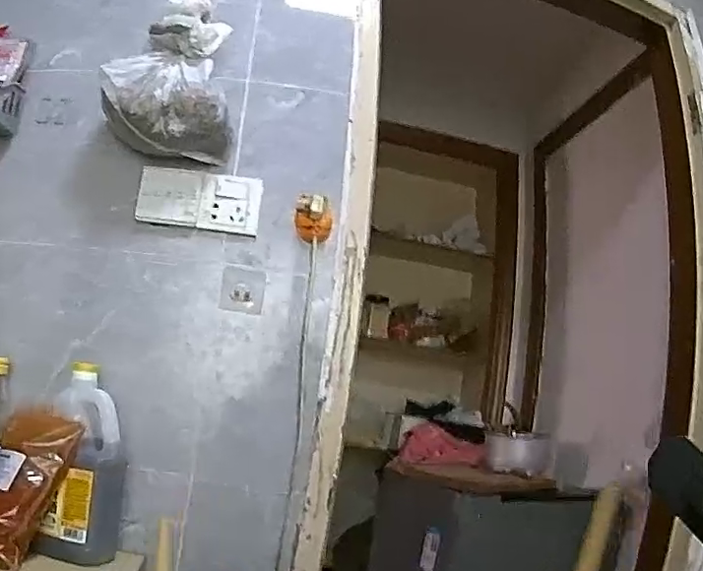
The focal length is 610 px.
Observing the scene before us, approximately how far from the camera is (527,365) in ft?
6.872

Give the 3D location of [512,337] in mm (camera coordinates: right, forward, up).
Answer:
(603, 2203, -163)

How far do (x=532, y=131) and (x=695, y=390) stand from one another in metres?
1.526

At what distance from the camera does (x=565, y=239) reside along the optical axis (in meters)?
2.005

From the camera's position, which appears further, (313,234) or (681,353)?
(681,353)

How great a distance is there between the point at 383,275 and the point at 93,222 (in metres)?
1.587

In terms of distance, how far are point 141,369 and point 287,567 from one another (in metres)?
0.344

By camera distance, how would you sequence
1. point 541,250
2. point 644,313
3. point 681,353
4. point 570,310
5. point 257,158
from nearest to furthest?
point 257,158 < point 681,353 < point 644,313 < point 570,310 < point 541,250

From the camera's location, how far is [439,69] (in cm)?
223.3

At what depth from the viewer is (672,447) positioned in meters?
0.158

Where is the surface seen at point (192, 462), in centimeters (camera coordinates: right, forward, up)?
(-21.2, 76.9, -23.7)

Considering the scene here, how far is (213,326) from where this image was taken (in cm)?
81.0

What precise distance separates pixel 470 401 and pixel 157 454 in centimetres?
164.8

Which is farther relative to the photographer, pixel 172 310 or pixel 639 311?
pixel 639 311

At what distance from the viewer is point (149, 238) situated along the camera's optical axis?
2.675ft

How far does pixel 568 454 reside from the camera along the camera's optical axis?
1733 millimetres

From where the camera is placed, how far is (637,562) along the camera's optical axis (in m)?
1.024

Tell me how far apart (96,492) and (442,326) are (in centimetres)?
176.3

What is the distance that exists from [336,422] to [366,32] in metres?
0.636

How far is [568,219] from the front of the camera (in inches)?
78.72

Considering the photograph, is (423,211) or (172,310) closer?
(172,310)

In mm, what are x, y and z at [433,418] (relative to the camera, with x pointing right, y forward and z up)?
(300, 2108, -456)

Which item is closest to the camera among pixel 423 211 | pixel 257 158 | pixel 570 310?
pixel 257 158
